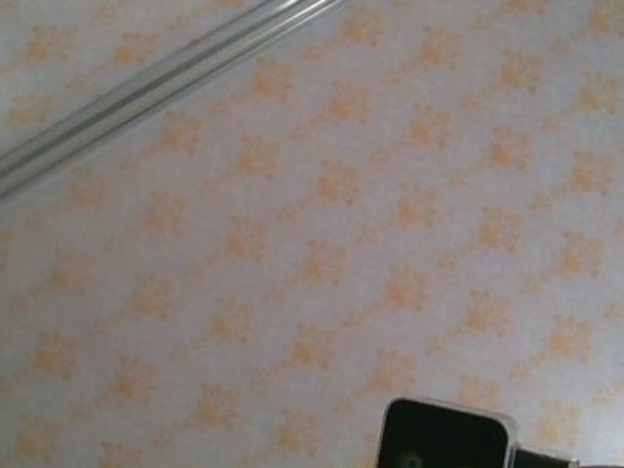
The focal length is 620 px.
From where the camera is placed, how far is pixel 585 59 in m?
0.721

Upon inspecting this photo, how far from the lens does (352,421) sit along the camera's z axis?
0.661 metres

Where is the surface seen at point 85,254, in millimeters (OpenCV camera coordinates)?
(-253, 24, 698)

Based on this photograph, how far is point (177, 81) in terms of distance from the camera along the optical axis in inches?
27.64

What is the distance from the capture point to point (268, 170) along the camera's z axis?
28.00 inches

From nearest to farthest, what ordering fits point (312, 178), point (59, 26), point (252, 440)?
point (59, 26), point (252, 440), point (312, 178)

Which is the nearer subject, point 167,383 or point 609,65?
point 167,383

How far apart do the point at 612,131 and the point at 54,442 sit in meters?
0.711

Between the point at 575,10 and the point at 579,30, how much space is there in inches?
0.99

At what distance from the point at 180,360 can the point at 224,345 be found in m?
0.051

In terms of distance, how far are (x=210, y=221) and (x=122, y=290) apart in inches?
4.91

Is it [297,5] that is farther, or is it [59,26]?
[297,5]

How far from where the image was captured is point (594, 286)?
677mm

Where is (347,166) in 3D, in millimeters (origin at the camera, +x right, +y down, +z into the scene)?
(40, -76, 710)

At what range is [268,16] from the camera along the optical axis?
2.329ft

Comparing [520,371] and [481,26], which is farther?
[481,26]

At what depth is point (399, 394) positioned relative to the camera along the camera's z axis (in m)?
0.665

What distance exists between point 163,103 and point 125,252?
0.571 ft

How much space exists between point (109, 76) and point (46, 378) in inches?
13.17

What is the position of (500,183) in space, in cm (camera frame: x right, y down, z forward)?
(21.3, -5.6, 70.1)

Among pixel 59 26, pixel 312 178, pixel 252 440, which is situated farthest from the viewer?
pixel 312 178

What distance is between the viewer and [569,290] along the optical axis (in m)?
0.677

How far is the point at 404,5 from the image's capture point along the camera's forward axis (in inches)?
29.12
